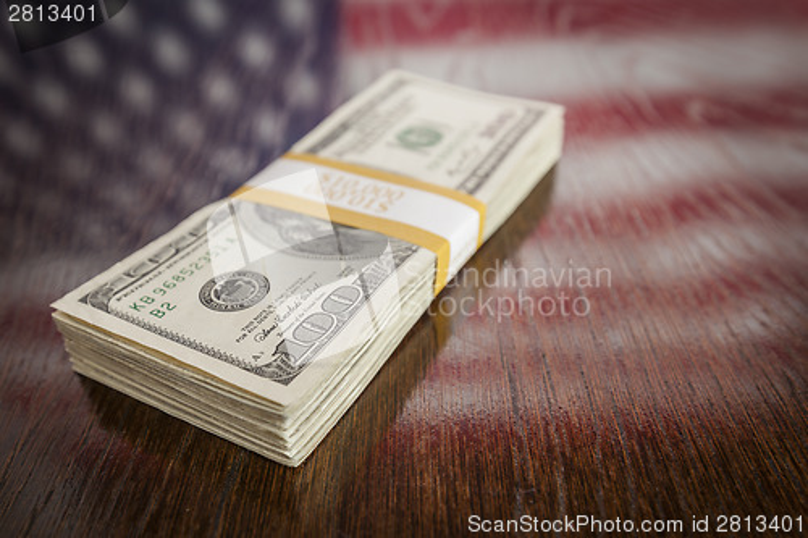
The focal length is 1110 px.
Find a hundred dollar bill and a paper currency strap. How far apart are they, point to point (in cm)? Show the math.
Hundred dollar bill: pixel (301, 270), depth ~ 30.2 cm
Paper currency strap: pixel (375, 205), depth ~ 32.7 cm
Gap across the image ~ 2.7 cm
Depth gap = 32.7 - 30.2 = 2.5 cm
Distance = sqrt(gap across the image**2 + depth gap**2) = sqrt(2.7**2 + 2.5**2) = 3.7 cm
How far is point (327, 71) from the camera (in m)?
0.434
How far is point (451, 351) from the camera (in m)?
0.302
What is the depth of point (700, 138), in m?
0.393
